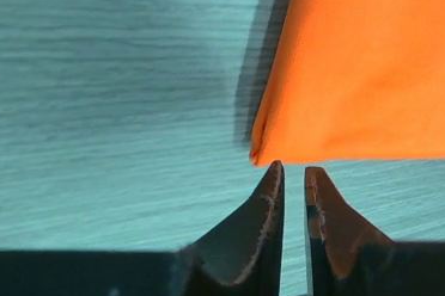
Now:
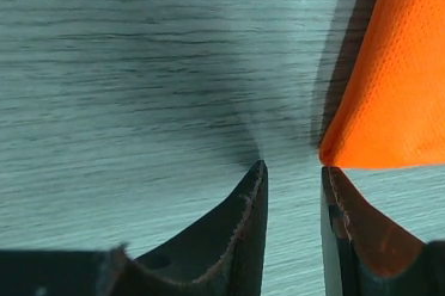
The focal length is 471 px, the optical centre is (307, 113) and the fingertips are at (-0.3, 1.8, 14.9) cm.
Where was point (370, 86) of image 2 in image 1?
[284, 87]
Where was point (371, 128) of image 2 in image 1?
[288, 124]
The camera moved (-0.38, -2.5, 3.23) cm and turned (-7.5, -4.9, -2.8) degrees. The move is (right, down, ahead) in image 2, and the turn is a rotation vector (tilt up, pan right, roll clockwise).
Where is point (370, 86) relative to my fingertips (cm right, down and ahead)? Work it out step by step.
In image 1: (284, 87)
Lens distortion: small
With the camera's turn undone = (284, 87) rotated by (7.5, 4.9, 2.8) degrees = (327, 24)
Shift in y = 24 - 86 = -62 px
Pixels from centre = 24 - 113 = -89 px
Depth = (focal length * move down - pixels from centre * move ahead) / shift = (471 * (-2.5) - (-89) * 3.23) / (-62) = (-1177.5 - (-287.47)) / (-62) = -890.03 / (-62) = 14.4 cm
Right of the camera = (x - centre x) * depth / focal length = (370 - 307) * 14.4 / 471 = 1.9 cm
Down from the camera = (y - centre y) * depth / focal length = (86 - 113) * 14.4 / 471 = -0.8 cm
Offset = (right, down, depth) - fingertips = (1.9, -0.8, 14.4) - (-0.3, 1.8, 14.9) = (2.2, -2.6, -0.5) cm
Would the fingertips close on that exact spot? no
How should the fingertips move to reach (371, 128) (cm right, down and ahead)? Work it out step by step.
In image 1: (288, 124)
Lens distortion: small
With the camera's turn undone = (288, 124) rotated by (7.5, 4.9, 2.8) degrees = (329, 62)
Shift in y = 62 - 128 = -66 px
Pixels from centre = 62 - 113 = -51 px
Depth = (focal length * move down - pixels from centre * move ahead) / shift = (471 * (-2.5) - (-51) * 3.23) / (-66) = (-1177.5 - (-164.73)) / (-66) = -1012.77 / (-66) = 15.3 cm
Right of the camera = (x - centre x) * depth / focal length = (371 - 307) * 15.3 / 471 = 2.1 cm
Down from the camera = (y - centre y) * depth / focal length = (128 - 113) * 15.3 / 471 = 0.5 cm
Offset = (right, down, depth) - fingertips = (2.1, 0.5, 15.3) - (-0.3, 1.8, 14.9) = (2.4, -1.3, 0.4) cm
Would the fingertips close on that exact spot? maybe
